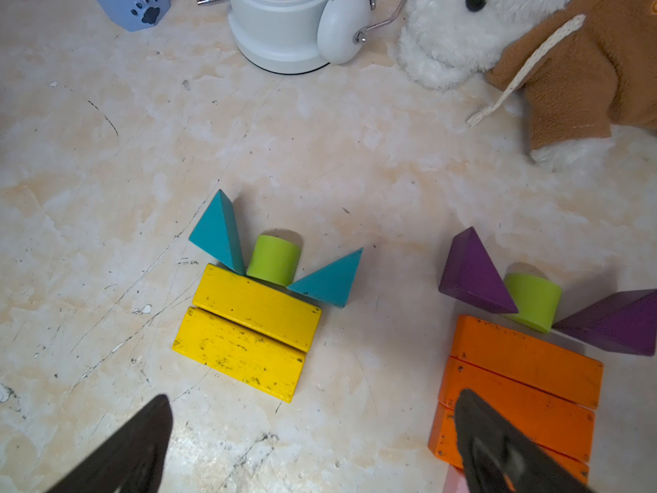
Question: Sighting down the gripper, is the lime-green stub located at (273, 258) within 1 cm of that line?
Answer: No.

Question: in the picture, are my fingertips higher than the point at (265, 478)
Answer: Yes.

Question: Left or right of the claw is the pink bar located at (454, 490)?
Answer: Right.

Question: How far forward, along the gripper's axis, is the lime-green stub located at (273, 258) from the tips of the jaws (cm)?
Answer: 12.0 cm.

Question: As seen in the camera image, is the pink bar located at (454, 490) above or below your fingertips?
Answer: Below.

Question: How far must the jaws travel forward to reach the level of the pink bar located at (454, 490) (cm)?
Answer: 3.6 cm.

